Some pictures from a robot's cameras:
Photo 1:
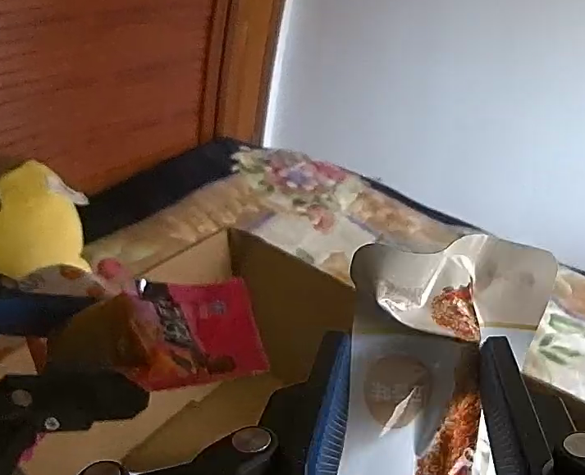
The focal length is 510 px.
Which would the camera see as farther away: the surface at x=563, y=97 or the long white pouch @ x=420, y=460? The surface at x=563, y=97
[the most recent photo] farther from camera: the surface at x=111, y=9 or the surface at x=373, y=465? The surface at x=111, y=9
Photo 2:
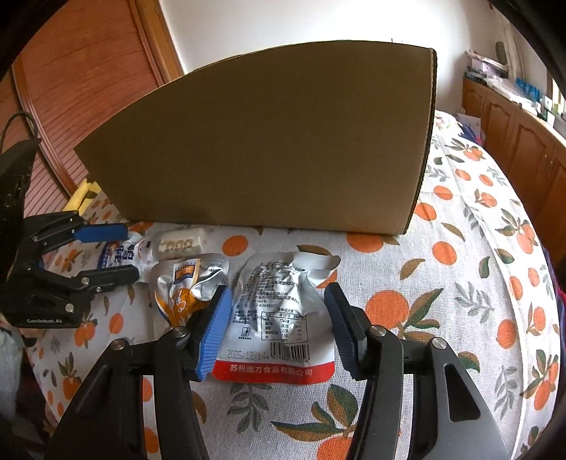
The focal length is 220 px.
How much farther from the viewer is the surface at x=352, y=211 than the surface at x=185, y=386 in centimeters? About 8.1cm
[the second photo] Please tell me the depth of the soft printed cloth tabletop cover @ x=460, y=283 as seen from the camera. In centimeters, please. About 10.2cm
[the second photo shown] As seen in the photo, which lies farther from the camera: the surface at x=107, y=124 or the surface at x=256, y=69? The surface at x=107, y=124
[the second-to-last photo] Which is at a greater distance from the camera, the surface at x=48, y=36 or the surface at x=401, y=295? The surface at x=48, y=36
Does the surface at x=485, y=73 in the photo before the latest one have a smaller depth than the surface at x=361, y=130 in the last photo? No
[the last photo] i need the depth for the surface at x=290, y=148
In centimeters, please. About 10.6cm
